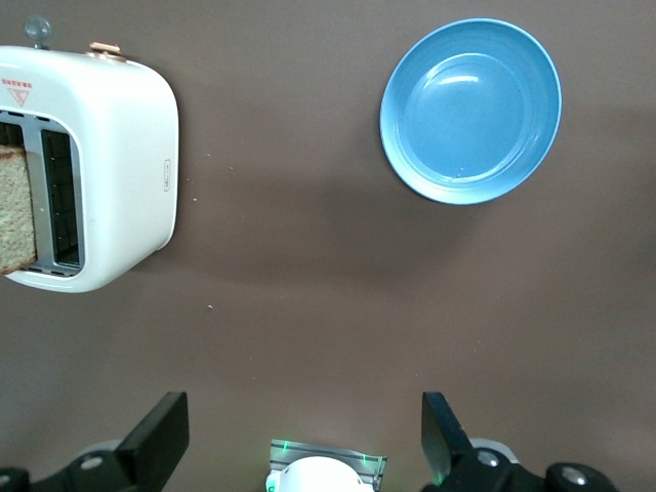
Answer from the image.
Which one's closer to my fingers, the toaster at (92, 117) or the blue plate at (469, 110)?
The toaster sits closer.

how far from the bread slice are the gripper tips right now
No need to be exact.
0.34 metres, roughly.

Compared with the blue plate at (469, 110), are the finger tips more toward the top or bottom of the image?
The finger tips are nearer the bottom of the image than the blue plate at (469, 110).

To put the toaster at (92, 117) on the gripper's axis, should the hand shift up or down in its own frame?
Move the gripper up.

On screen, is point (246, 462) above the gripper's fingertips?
No.

